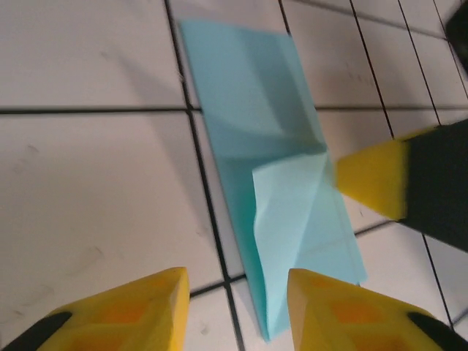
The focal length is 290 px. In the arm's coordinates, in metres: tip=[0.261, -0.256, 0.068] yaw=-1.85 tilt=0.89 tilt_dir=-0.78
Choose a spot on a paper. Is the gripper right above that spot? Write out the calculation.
Paper: pixel (289, 219)
Spot straight below the gripper: (174, 275)
Gap right in the image ≈ 0.075 m
Gap up in the image ≈ 0.033 m
Image right, in the arm's axes = (cos(yaw), sin(yaw)) = (cos(-1.85), sin(-1.85)) = (-0.276, -0.961)
Image up, in the arm's axes = (-sin(yaw), cos(yaw)) = (0.961, -0.276)
Move = gap right × image right + gap up × image up = 0.075 × (-0.276, -0.961) + 0.033 × (0.961, -0.276) = (0.011, -0.081) m
New position = tip + move = (0.261, -0.256) + (0.011, -0.081) = (0.272, -0.337) m
Distance to move = √(0.011² + (-0.081)²) = 0.082 m
Lined up (within 0.02 m)? 0.082 ≥ 0.02, so no
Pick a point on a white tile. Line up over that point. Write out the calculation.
White tile: pixel (99, 51)
Spot straight below the gripper: (174, 275)
Gap right in the image ≈ -0.049 m
Gap up in the image ≈ 0.113 m
Image right, in the arm's axes = (cos(yaw), sin(yaw)) = (cos(-1.85), sin(-1.85)) = (-0.276, -0.961)
Image up, in the arm's axes = (-sin(yaw), cos(yaw)) = (0.961, -0.276)
Move = gap right × image right + gap up × image up = -0.049 × (-0.276, -0.961) + 0.113 × (0.961, -0.276) = (0.122, 0.016) m
New position = tip + move = (0.261, -0.256) + (0.122, 0.016) = (0.383, -0.240) m
Distance to move = √(0.122² + 0.016²) = 0.123 m
Already lined up (within 0.02 m)? 0.123 ≥ 0.02, so no
